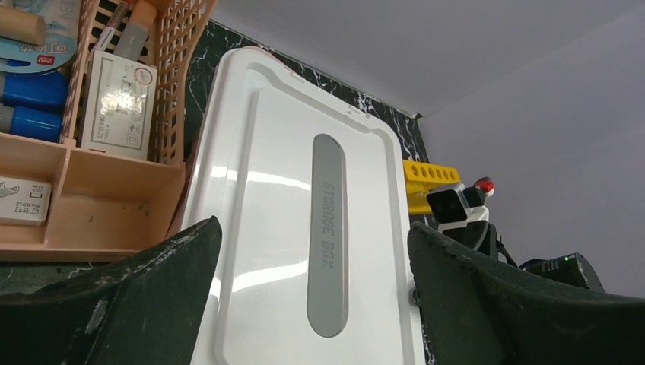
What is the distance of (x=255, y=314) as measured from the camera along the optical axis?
216mm

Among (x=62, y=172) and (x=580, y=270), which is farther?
(x=580, y=270)

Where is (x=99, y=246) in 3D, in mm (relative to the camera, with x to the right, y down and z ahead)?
(-194, 55, 291)

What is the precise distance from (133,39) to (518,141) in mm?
786

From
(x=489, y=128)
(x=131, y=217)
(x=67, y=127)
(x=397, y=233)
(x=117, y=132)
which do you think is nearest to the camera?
(x=67, y=127)

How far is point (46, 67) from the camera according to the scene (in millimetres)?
282

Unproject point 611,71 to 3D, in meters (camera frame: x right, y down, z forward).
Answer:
(0.599, -0.232, 0.659)

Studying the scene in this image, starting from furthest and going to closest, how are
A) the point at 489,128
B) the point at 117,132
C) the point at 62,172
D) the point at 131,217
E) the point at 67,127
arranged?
the point at 489,128 → the point at 131,217 → the point at 117,132 → the point at 67,127 → the point at 62,172

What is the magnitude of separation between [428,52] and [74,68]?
0.640 m

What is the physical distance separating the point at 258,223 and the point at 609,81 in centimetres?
79.7

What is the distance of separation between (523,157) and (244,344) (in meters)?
0.769

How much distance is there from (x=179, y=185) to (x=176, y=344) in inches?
7.79

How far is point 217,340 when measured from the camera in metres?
0.192

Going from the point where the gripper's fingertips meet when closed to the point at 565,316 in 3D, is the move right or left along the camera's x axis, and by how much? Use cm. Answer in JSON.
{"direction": "right", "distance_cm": 4.3}

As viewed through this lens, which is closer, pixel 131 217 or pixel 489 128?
pixel 131 217

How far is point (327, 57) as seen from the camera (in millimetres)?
658

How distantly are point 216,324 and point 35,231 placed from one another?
0.542 feet

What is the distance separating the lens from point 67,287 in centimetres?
7.4

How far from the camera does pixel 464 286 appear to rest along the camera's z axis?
90 millimetres

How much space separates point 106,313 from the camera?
0.070 m

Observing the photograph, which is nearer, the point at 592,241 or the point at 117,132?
the point at 117,132

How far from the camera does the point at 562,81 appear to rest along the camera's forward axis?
0.718 m

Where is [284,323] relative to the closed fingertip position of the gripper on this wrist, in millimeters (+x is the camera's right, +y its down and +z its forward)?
(-20, 78, 81)

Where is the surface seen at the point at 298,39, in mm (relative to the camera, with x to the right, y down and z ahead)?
(-33, -269, 601)

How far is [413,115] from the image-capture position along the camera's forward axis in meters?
0.924

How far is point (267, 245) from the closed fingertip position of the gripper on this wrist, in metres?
0.101

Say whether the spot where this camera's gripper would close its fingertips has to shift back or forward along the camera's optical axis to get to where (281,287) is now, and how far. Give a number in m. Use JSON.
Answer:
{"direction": "forward", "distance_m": 0.088}
